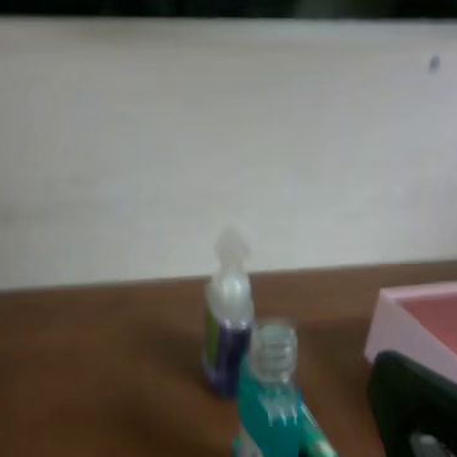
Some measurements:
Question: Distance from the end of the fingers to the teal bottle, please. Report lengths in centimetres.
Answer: 20.8cm

